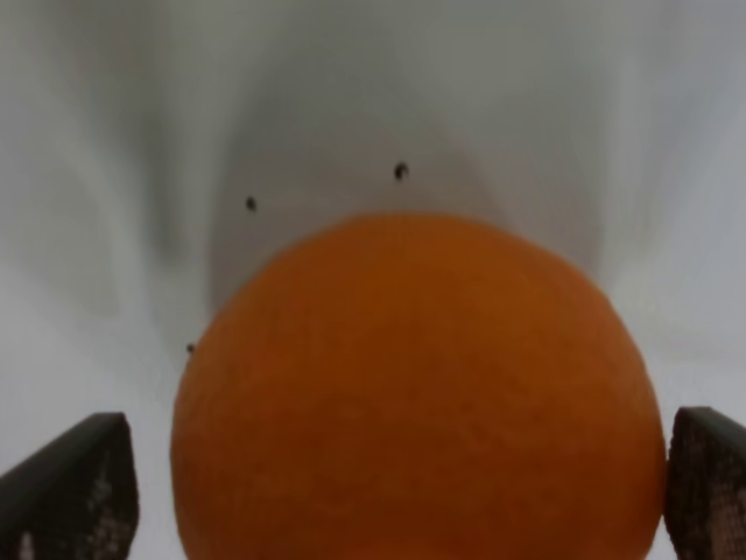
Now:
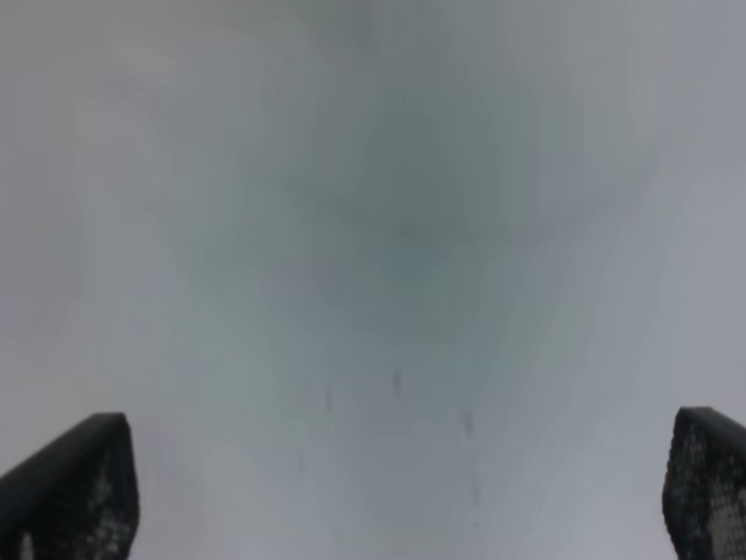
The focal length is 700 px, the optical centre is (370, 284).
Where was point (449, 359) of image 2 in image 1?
[522, 136]
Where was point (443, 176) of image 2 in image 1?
out of view
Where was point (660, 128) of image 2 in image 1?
out of view
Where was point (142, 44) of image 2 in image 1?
out of view
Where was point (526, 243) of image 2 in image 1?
out of view
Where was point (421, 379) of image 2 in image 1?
[450, 181]
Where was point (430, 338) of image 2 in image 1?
[483, 81]
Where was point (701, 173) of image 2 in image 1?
out of view
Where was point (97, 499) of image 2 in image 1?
on the gripper
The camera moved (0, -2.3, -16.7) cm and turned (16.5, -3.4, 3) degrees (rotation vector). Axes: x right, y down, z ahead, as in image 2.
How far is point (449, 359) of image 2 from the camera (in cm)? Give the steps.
Match in image 1: (522, 136)
Lens distortion: small
Corrected for the turn = (522, 136) rotated by (-16.5, 3.4, -3) degrees = (560, 330)
Disparity in x = 560 - 449 = 111 px
Pixels from centre = 560 - 370 = 190 px
Depth = (focal length * move right - pixels from centre * move ahead) / disparity = (700 * 0 - 190 * (-16.7)) / 111 = (0 - (-3173)) / 111 = 3173 / 111 = 28.6 cm
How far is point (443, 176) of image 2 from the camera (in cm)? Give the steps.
Match in image 1: out of view, so can't triangulate
Depth by eye ~ 28.3 cm
